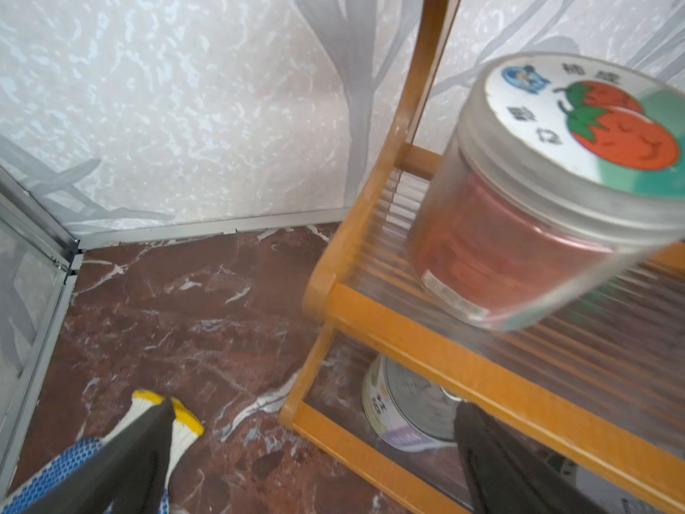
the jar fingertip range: 4 inches
